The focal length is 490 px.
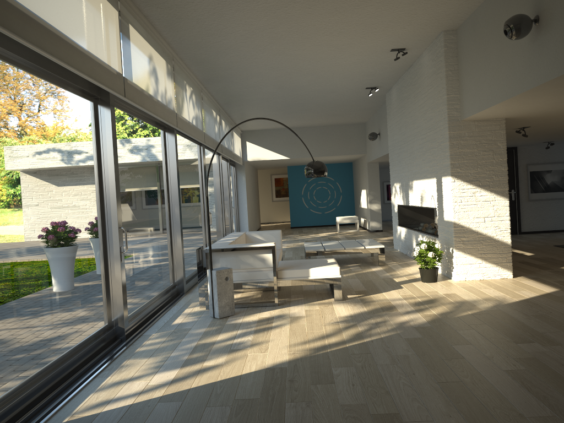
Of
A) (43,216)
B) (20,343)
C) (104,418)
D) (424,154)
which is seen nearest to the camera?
(104,418)

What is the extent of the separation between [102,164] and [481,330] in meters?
3.43

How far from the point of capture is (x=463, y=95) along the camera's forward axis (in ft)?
19.0

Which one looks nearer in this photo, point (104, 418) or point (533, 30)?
point (104, 418)

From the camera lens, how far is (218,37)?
5676 millimetres

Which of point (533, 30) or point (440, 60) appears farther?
point (440, 60)

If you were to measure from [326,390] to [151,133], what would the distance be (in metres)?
3.68

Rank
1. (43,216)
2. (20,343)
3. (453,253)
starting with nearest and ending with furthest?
1. (20,343)
2. (43,216)
3. (453,253)

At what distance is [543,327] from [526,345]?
52 centimetres

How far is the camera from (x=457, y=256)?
597cm

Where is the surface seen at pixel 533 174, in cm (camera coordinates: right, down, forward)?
(560, -67, 1085)

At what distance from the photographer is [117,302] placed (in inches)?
167

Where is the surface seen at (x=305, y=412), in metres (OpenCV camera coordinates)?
(0.13, 1.11, 2.61)

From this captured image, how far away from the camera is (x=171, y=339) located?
4158 mm

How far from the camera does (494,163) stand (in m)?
5.93

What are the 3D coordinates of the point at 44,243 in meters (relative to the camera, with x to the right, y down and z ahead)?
(-1.57, 0.25, 3.23)

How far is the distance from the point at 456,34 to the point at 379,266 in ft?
11.3

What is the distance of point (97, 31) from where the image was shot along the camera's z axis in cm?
370

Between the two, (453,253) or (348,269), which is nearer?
(453,253)

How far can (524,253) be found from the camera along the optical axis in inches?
315

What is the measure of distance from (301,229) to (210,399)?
13451 mm

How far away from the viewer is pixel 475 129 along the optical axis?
593 cm

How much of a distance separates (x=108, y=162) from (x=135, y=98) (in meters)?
0.72
